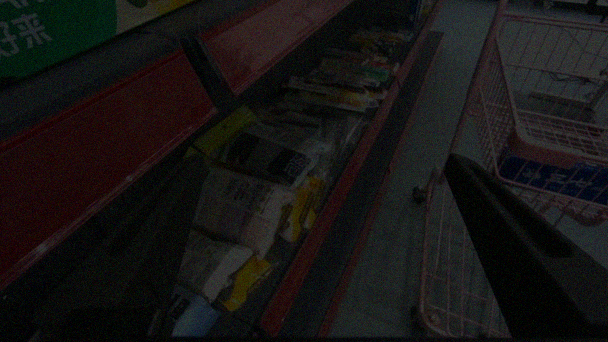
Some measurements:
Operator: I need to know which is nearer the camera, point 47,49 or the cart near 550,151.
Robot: point 47,49
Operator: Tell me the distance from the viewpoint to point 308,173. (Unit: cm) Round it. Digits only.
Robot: 60
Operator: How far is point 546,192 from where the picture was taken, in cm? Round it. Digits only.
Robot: 51
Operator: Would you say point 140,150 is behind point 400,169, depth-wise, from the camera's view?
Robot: no
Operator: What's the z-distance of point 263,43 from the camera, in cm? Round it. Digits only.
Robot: 22
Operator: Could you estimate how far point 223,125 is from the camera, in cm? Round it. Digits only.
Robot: 67
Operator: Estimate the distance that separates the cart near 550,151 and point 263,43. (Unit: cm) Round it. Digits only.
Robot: 41
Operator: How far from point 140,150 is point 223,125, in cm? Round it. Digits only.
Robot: 53
